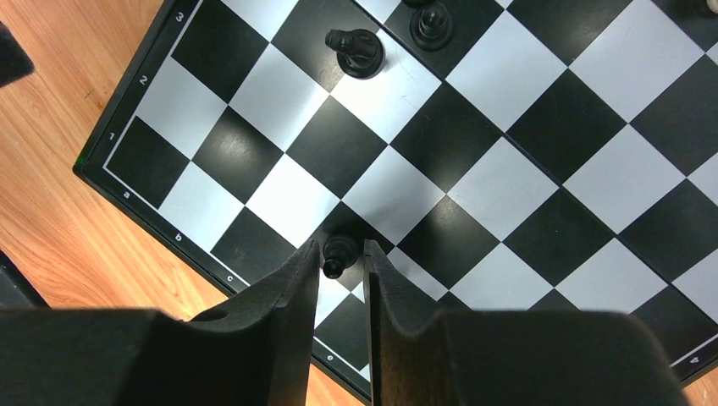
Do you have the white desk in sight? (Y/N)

N

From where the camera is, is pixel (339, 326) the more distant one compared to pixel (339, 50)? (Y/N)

Y

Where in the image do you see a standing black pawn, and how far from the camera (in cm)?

(339, 254), 15.4 centimetres

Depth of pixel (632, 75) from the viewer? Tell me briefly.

13.1 centimetres, roughly.

